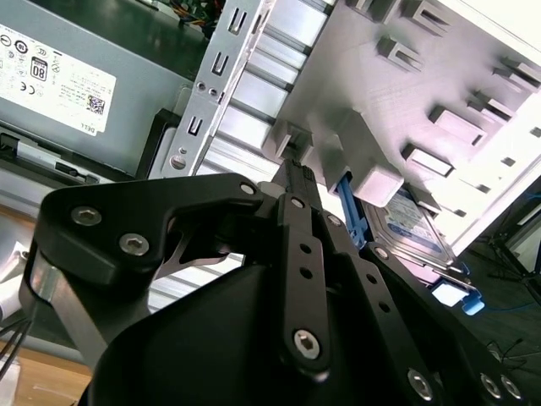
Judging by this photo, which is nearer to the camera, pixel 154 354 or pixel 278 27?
pixel 154 354

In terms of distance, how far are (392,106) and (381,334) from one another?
0.318 meters

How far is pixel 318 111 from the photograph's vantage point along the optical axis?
35.2 centimetres

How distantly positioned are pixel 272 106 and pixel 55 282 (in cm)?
31.0

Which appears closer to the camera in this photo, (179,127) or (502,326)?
(179,127)

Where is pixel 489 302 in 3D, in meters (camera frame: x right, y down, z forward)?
(1.076, 0.495, 1.617)

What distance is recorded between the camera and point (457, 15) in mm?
299

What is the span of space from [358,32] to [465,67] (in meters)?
0.111

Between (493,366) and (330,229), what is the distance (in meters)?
0.059

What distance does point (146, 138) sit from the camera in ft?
0.690

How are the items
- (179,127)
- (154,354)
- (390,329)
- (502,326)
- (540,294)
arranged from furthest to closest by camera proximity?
(502,326) > (540,294) > (179,127) > (390,329) > (154,354)

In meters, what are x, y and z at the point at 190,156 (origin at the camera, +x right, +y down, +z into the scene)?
(-0.047, -0.027, 0.201)

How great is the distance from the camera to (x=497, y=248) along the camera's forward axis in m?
1.286

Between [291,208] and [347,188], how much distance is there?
0.231m

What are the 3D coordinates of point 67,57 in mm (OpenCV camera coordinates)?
(-115, -81, 187)

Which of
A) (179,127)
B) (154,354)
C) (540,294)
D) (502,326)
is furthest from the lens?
(502,326)

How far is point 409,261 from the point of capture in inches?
10.24

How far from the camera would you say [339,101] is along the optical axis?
345 millimetres

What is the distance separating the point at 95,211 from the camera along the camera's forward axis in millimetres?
77

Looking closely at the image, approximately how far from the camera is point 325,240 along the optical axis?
11.6 centimetres

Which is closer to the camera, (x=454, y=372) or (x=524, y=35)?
(x=454, y=372)

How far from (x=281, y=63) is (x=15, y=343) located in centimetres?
59.1

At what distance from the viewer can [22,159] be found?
8.29 inches
